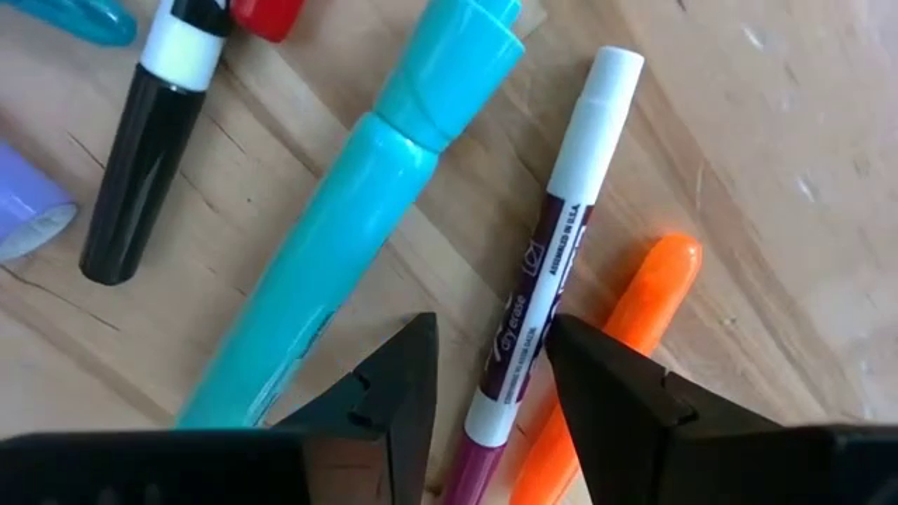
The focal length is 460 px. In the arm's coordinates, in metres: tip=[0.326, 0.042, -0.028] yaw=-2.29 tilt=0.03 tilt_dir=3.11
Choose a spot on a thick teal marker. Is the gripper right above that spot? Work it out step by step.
Thick teal marker: at (357, 211)
Going straight down, the gripper lands at: (501, 332)
Gap right in the picture: about -0.027 m
Gap up in the picture: about 0.036 m
Picture right, in the arm's axes = (cos(yaw), sin(yaw)) = (cos(-2.29), sin(-2.29)) = (-0.659, -0.752)
Picture up, in the arm's axes = (-sin(yaw), cos(yaw)) = (0.752, -0.659)
Move = gap right * picture right + gap up * picture up = -0.027 * (-0.659, -0.752) + 0.036 * (0.752, -0.659) = (0.045, -0.003) m
Goal = tip + move = (0.326, 0.042) + (0.045, -0.003) = (0.371, 0.039) m
Length of the move = sqrt(0.045^2 + (-0.003)^2) = 0.045 m
Lined up (within 0.02 m)? 0.045 >= 0.02, so no
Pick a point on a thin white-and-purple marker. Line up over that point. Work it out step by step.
Thin white-and-purple marker: at (552, 240)
Going straight down, the gripper lands at: (501, 332)
Gap right in the picture: about 0.007 m
Gap up in the picture: about 0.029 m
Picture right, in the arm's axes = (cos(yaw), sin(yaw)) = (cos(-2.29), sin(-2.29)) = (-0.659, -0.752)
Picture up, in the arm's axes = (-sin(yaw), cos(yaw)) = (0.752, -0.659)
Move = gap right * picture right + gap up * picture up = 0.007 * (-0.659, -0.752) + 0.029 * (0.752, -0.659) = (0.017, -0.024) m
Goal = tip + move = (0.326, 0.042) + (0.017, -0.024) = (0.343, 0.018) m
Length of the move = sqrt(0.017^2 + (-0.024)^2) = 0.029 m
Lined up before moving (within 0.02 m)? 0.029 >= 0.02, so no
